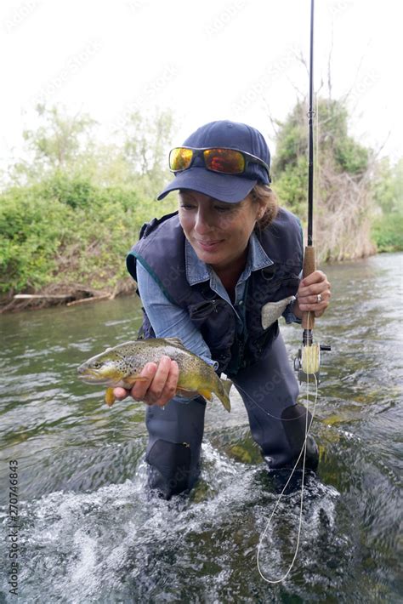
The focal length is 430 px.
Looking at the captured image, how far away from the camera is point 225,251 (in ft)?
8.55

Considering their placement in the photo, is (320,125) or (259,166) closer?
(259,166)

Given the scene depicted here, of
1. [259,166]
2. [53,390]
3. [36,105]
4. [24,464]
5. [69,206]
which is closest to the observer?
[259,166]

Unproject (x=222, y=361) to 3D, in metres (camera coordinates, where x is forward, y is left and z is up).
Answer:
(2.92, -0.14, -0.41)

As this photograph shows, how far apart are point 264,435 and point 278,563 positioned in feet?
2.84

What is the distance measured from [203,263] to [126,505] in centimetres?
211

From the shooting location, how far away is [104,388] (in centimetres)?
629

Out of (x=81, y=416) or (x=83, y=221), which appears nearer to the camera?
(x=81, y=416)

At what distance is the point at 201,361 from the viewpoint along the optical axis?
2531mm

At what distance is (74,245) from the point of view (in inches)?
683

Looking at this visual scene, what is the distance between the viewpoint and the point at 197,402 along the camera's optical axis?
307cm

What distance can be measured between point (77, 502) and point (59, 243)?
1463 cm

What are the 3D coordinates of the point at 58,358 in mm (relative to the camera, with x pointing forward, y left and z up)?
(7930, 2661, -1050)

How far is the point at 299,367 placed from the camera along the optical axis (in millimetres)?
3373

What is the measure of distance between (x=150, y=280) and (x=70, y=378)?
4.55 meters

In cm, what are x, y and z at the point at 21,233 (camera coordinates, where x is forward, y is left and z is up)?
(1546, 651, 248)

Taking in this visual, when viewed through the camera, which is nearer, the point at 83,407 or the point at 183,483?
the point at 183,483

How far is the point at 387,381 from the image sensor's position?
536 cm

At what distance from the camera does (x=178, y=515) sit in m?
3.22

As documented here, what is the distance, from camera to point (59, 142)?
1353 inches

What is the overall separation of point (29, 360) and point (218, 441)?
197 inches

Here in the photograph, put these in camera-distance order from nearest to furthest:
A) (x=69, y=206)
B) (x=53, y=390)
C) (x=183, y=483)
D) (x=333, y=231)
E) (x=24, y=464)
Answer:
(x=183, y=483)
(x=24, y=464)
(x=53, y=390)
(x=69, y=206)
(x=333, y=231)

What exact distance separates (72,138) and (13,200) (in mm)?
22084
